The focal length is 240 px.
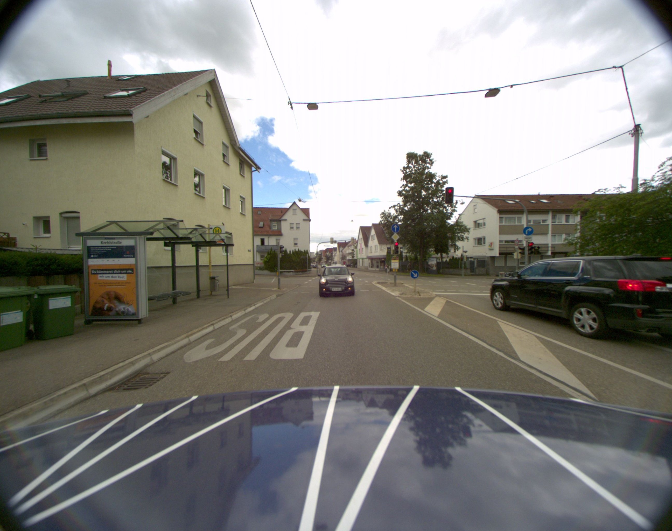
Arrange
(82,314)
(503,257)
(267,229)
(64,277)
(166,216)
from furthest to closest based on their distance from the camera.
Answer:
(267,229)
(503,257)
(166,216)
(64,277)
(82,314)

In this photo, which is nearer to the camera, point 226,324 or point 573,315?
point 573,315

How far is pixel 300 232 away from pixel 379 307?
117 feet

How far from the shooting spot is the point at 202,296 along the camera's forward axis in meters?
11.8

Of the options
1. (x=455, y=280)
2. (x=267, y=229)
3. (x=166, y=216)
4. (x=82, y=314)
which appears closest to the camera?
(x=82, y=314)

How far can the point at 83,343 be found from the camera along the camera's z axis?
16.4 ft

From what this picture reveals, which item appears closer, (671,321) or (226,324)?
(671,321)

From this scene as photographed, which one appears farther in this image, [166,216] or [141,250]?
[166,216]

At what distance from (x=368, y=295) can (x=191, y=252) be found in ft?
31.3

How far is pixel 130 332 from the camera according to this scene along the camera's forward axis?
563 cm

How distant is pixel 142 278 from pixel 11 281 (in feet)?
9.65

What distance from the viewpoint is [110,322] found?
5.67 m

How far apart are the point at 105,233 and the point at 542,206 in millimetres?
48611

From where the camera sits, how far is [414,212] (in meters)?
31.4

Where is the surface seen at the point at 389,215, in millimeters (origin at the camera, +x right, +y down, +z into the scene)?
(7721, -7776, 35026)

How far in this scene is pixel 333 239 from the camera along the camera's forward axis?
39157 mm

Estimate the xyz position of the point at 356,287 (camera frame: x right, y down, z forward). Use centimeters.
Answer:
(146, 143, 1769)

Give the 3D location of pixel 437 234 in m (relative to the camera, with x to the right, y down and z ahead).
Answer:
(14.18, -4.75, 33.33)

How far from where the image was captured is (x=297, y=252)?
3620 centimetres

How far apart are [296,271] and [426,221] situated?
19976mm

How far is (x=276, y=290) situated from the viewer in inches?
618

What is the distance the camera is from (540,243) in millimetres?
35171

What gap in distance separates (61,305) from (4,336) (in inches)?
33.6
